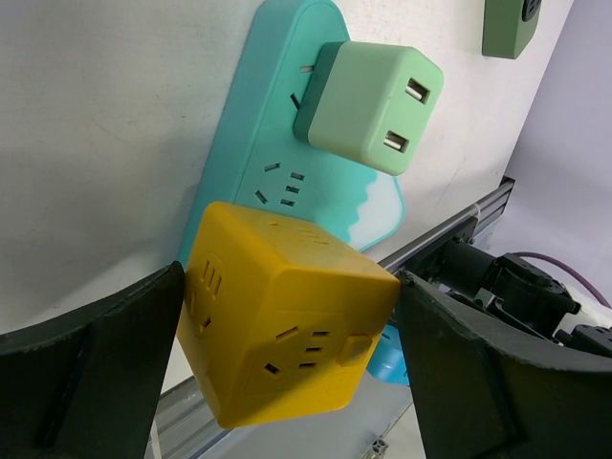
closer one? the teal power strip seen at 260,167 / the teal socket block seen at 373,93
The teal socket block.

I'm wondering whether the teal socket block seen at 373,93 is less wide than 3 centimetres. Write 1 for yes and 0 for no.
0

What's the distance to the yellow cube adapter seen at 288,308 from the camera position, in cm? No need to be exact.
11 centimetres.

